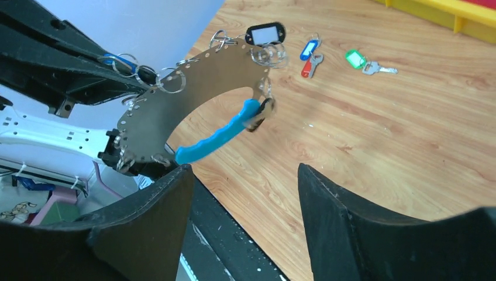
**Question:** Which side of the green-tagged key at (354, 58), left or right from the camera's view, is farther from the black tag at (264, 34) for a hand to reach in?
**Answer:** right

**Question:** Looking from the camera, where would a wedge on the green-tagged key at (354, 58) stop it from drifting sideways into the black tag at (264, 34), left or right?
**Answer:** left

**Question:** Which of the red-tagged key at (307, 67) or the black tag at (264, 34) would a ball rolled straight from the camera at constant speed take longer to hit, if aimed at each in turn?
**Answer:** the red-tagged key

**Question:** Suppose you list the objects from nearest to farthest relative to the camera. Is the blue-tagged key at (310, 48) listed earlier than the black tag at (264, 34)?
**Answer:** no

